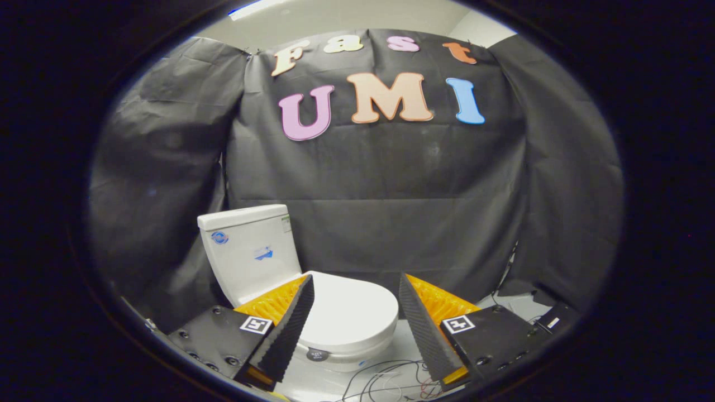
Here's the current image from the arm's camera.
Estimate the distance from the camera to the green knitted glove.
not found
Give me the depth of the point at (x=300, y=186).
80.2 cm
